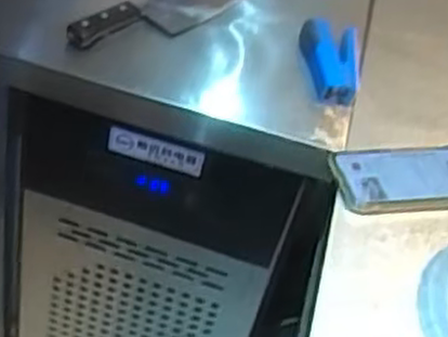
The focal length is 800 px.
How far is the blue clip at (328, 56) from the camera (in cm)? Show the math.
Edges: (323, 19), (323, 103)
True span: about 9.5 cm
Apparent span = 103 - 19 = 84 px
Distance from the camera = focal length * true span / apparent span = 800 * 9.5 / 84 = 90.5 cm
